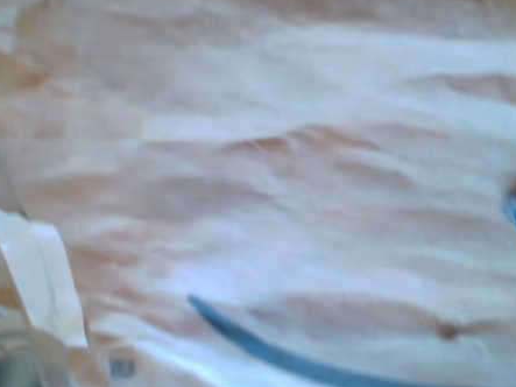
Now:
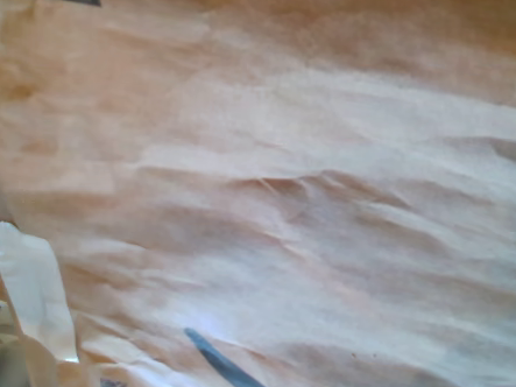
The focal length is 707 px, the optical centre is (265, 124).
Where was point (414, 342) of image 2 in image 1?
[394, 276]
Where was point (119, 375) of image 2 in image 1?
[127, 353]
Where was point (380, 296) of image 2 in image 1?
[362, 236]
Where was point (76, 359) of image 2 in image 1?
[85, 342]
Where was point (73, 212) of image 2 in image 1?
[80, 195]
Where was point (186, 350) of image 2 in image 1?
[190, 316]
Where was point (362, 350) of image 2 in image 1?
[350, 291]
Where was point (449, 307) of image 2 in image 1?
[421, 237]
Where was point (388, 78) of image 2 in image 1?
[354, 29]
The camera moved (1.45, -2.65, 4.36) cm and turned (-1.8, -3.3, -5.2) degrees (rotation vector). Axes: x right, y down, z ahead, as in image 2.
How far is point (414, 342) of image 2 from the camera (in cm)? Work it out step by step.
Same point in image 1: (394, 276)
Lens distortion: small
With the camera's turn undone = (394, 276) rotated by (1.8, 3.3, 5.2) degrees = (422, 268)
Shift in y = 268 - 342 = -74 px
Pixels from centre = 268 - 124 = 144 px
Depth = (focal length × move down - pixels from centre × move ahead) / shift = (707 × (-2.65) - 144 × 4.36) / (-74) = (-1873.55 - 627.84) / (-74) = -2501.39 / (-74) = 33.8 cm
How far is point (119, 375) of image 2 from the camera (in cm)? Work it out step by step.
Same point in image 1: (127, 353)
Lens distortion: small
With the camera's turn undone = (127, 353) rotated by (1.8, 3.3, 5.2) degrees = (151, 315)
Shift in y = 315 - 375 = -60 px
Pixels from centre = 315 - 124 = 191 px
Depth = (focal length × move down - pixels from centre × move ahead) / shift = (707 × (-2.65) - 191 × 4.36) / (-60) = (-1873.55 - 832.76) / (-60) = -2706.31 / (-60) = 45.1 cm
